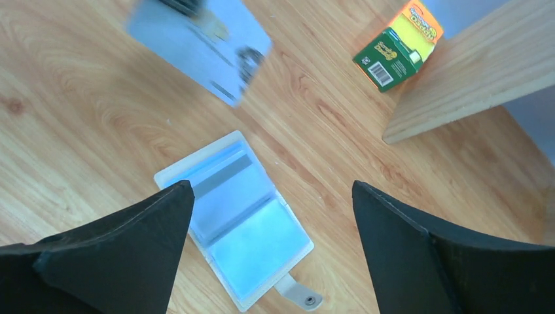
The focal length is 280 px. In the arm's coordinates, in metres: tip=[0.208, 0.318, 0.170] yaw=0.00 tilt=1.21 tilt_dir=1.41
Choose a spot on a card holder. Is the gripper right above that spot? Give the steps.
Card holder: at (249, 237)
Spot straight below the gripper: (215, 214)
Error right in the picture ≈ 0.037 m
Error up in the picture ≈ -0.021 m
Picture right, in the arm's axes = (cos(yaw), sin(yaw)) = (cos(0.00), sin(0.00)) = (1.000, 0.000)
Picture up, in the arm's axes = (-sin(yaw), cos(yaw)) = (0.000, 1.000)
Move = error right · picture right + error up · picture up = 0.037 · (1.000, 0.000) + (-0.021) · (0.000, 1.000) = (0.037, -0.021) m
Target = tip + move = (0.208, 0.318) + (0.037, -0.021) = (0.245, 0.297) m
Length of the move = √(0.037² + (-0.021)²) = 0.043 m
Lined up (within 0.02 m)? 0.043 ≥ 0.02, so no
